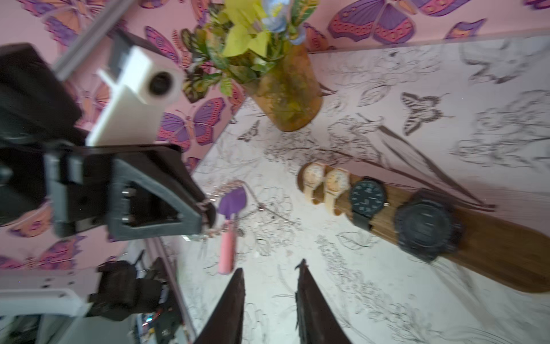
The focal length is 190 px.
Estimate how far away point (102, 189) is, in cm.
14.7
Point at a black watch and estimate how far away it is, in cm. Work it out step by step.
Pixel: (367, 192)
Edges: (352, 220), (381, 181)
Size in pixels = √((381 − 352)² + (220 − 181)²) = 49 px
Physical size ≈ 5.7 cm
Distance from the camera = focal length × physical size ÷ size in pixels = 190 × 5.7 ÷ 49 = 22.1 cm
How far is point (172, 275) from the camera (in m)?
0.488
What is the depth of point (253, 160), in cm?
52.4
